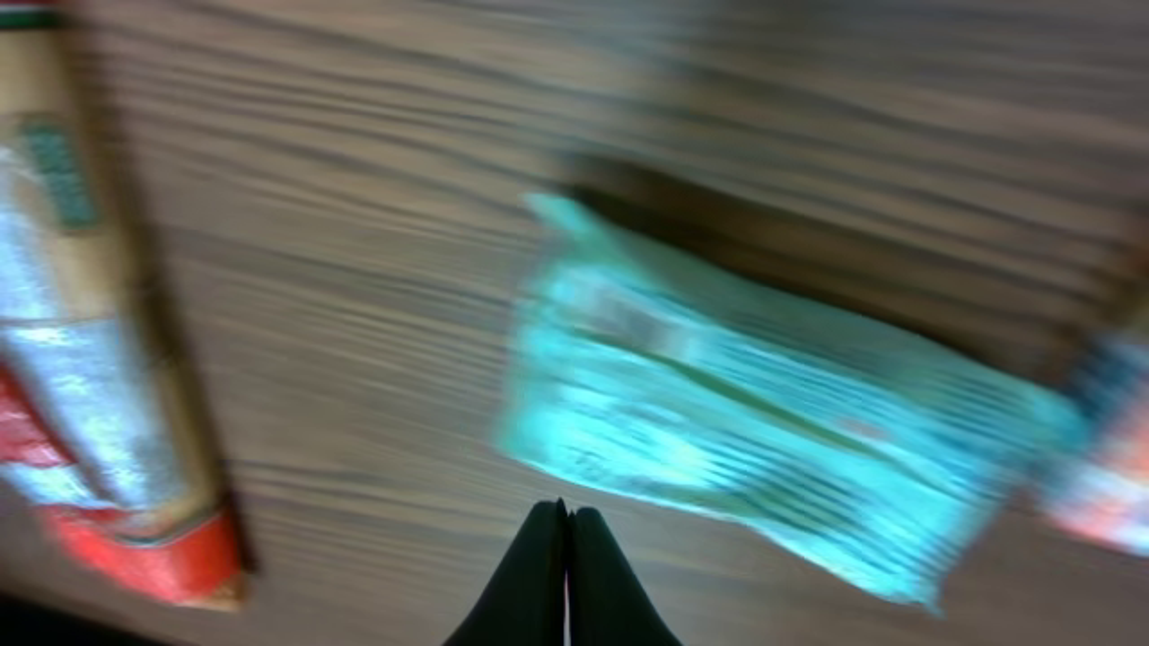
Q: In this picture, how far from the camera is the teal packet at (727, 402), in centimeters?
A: 14.9 centimeters
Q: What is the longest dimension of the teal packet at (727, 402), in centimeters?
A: 14.7 centimeters
